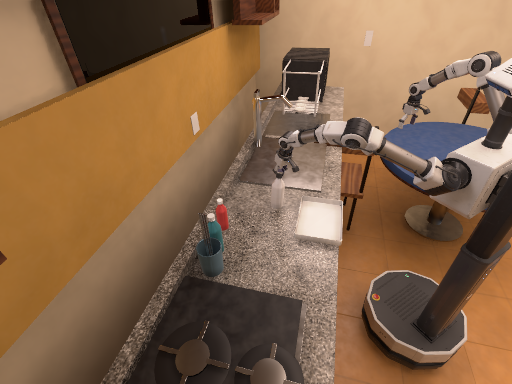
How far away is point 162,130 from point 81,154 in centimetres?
59.0

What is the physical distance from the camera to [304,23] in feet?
10.959

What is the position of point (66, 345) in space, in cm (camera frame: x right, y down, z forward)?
(-88.4, 71.6, 130.7)

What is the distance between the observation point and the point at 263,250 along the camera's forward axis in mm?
1303

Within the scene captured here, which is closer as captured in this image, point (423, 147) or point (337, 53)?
point (423, 147)

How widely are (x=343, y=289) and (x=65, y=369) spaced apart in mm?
1764

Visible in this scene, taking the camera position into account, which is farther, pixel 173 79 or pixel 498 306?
pixel 498 306

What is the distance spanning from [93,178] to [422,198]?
300.5cm

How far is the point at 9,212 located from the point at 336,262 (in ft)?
3.975

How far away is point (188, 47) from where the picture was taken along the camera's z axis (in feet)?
5.956

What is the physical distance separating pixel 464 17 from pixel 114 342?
4.269 m

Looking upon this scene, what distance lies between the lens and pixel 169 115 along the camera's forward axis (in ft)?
5.584

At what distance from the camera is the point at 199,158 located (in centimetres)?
245.3

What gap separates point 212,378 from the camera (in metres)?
0.865

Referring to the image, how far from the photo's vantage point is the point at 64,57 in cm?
111.3

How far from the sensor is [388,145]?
1.013 meters

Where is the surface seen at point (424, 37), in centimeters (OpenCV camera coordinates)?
(188.4, -172.7, 313.4)

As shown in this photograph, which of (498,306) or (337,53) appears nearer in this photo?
(498,306)

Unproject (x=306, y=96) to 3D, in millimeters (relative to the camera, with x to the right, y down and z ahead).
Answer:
(489, -924, 2713)

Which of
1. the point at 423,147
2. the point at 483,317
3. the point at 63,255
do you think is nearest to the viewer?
the point at 63,255

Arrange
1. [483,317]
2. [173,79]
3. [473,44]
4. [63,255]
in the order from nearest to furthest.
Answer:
[63,255], [173,79], [483,317], [473,44]

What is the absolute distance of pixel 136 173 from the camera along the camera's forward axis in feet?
4.818

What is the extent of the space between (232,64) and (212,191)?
1233 millimetres
